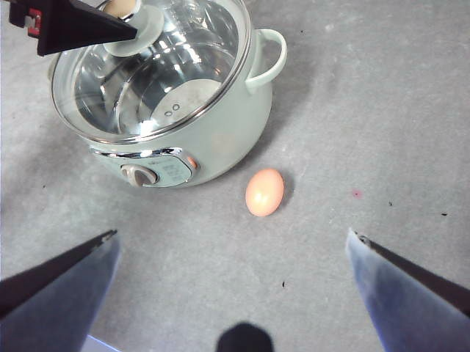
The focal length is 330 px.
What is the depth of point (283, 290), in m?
0.361
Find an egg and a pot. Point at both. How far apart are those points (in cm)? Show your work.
Egg: pixel (264, 192), depth ≈ 37.3 cm
Pot: pixel (214, 140), depth ≈ 35.4 cm
Difference across the image ≈ 8.0 cm
Depth difference = 37.3 - 35.4 = 1.9 cm
Distance = sqrt(difference across the image^2 + depth difference^2) = sqrt(8.0^2 + 1.9^2) = 8.2 cm
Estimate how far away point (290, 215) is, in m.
0.393
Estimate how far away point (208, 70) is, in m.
0.464
